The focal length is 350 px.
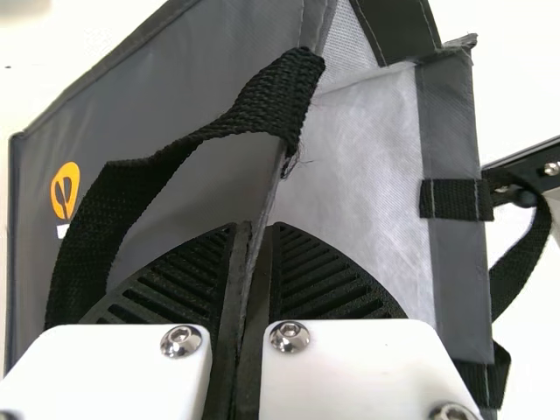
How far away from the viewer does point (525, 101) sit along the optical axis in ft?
1.45

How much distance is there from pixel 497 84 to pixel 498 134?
67 mm

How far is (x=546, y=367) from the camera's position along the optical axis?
16.07 inches

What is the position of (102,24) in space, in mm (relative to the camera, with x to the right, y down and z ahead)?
(-278, -288, 531)

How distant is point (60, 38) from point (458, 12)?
0.59 metres

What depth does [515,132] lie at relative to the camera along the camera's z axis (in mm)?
459

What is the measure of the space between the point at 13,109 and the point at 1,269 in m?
0.22

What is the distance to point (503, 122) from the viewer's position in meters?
0.46

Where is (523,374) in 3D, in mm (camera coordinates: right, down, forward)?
(300, 204, 420)

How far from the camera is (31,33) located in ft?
1.62

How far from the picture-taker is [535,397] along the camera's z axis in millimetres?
415

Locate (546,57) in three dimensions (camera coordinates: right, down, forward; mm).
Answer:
(342, -196, 438)

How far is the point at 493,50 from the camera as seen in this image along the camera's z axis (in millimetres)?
471

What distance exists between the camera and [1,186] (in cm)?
42.2

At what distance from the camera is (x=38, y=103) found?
1.570 ft
